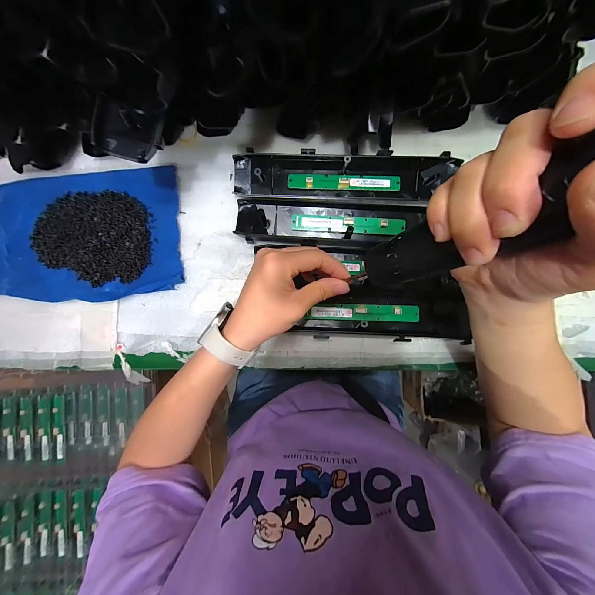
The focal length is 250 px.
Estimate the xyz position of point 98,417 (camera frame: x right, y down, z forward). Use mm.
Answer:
(-423, 255, 534)

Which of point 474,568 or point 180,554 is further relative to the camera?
point 180,554

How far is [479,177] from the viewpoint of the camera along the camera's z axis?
0.114 meters

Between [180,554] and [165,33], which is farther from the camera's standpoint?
[180,554]

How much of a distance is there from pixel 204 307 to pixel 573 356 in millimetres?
455

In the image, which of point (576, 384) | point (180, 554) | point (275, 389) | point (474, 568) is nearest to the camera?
point (474, 568)

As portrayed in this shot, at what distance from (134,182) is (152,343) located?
0.695 feet

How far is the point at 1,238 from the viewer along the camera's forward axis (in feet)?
1.081

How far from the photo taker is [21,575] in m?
0.505

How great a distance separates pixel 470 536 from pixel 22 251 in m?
0.563

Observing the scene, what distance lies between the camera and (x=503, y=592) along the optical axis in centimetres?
15.9

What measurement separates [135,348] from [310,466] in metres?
0.252

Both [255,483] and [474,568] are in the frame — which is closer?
[474,568]

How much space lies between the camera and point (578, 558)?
165 millimetres

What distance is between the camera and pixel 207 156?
33.4 centimetres

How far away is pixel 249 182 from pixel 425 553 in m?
0.391

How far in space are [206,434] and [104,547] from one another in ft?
2.103

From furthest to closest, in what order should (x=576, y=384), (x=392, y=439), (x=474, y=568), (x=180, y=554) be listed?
(x=392, y=439) > (x=576, y=384) > (x=180, y=554) > (x=474, y=568)

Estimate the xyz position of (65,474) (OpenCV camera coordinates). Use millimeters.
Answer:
(-482, 367, 522)

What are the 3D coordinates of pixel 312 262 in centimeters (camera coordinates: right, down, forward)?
(1.3, -3.1, 22.0)

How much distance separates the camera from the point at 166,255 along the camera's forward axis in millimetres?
322

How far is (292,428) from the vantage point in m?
0.316

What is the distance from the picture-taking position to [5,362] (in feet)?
1.072
